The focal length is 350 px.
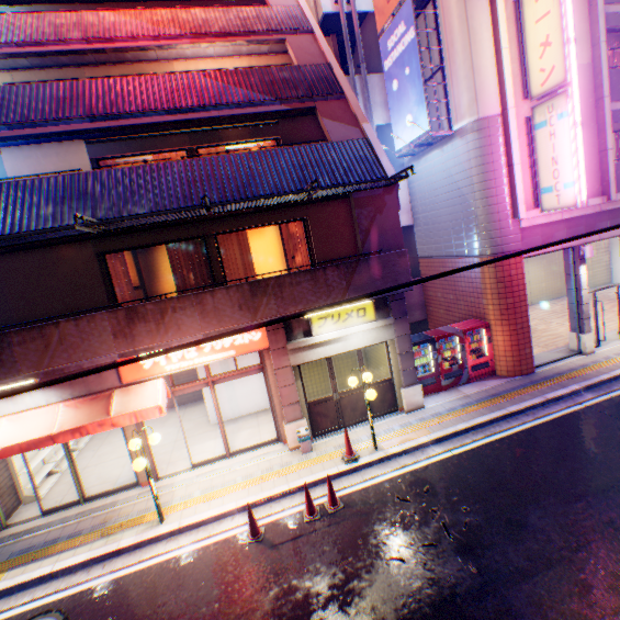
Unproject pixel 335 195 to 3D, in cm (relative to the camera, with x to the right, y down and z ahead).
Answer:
(75, -332, 1002)

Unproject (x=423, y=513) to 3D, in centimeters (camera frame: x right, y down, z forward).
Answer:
(252, 448, 786)

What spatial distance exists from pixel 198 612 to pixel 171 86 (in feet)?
43.3

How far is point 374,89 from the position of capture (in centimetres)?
1501

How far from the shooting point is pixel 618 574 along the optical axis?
576cm

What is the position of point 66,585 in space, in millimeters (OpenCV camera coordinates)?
(-5288, 5984, 8093)

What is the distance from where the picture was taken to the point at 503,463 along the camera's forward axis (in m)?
8.79

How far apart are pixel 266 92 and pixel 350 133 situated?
3032mm

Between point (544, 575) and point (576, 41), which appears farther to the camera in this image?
point (576, 41)

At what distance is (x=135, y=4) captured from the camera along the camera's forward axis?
13.9 metres

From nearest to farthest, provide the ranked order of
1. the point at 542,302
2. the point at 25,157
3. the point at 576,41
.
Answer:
the point at 25,157 < the point at 576,41 < the point at 542,302

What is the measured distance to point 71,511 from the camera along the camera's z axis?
1035cm

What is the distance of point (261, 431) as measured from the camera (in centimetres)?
1258

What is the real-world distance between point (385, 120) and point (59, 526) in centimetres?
1828

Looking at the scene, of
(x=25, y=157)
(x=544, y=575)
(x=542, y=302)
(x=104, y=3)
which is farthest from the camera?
(x=542, y=302)

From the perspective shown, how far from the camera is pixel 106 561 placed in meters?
8.51

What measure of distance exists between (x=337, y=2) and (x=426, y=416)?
650 inches

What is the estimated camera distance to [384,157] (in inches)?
393

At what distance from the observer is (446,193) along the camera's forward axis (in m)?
13.3

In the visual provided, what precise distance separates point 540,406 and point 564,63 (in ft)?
33.2

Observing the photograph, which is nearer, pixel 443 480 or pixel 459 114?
pixel 443 480

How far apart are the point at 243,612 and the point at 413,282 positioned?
720 centimetres

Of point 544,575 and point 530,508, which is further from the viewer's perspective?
point 530,508
